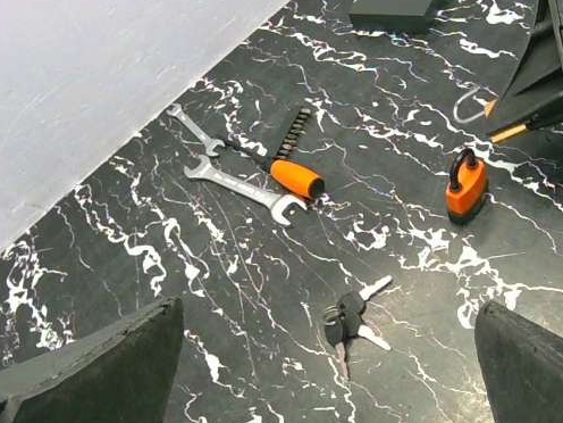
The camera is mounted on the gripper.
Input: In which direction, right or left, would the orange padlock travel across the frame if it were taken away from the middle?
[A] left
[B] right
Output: B
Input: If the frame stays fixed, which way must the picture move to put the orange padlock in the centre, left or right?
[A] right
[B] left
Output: B
